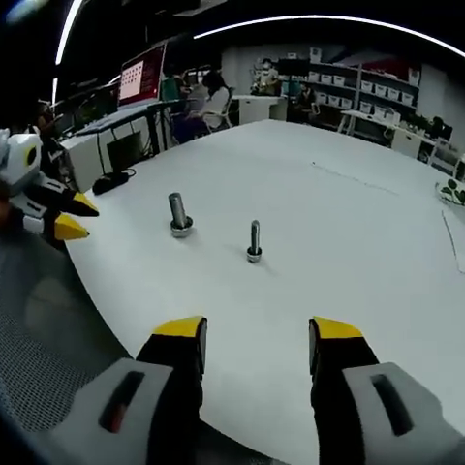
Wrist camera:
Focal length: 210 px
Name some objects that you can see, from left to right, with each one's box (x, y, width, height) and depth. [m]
- computer monitor: [118, 44, 48, 64]; 0.562 m
- metal bolt: [169, 193, 18, 36]; 0.288 m
- metal bolt: [247, 220, 16, 43]; 0.260 m
- white storage bin: [316, 92, 11, 12]; 4.261 m
- white storage bin: [333, 76, 12, 11]; 3.760 m
- white storage bin: [359, 102, 13, 12]; 3.712 m
- white storage bin: [374, 106, 13, 14]; 2.306 m
- white storage bin: [375, 84, 13, 13]; 3.233 m
- white storage bin: [388, 88, 12, 13]; 3.058 m

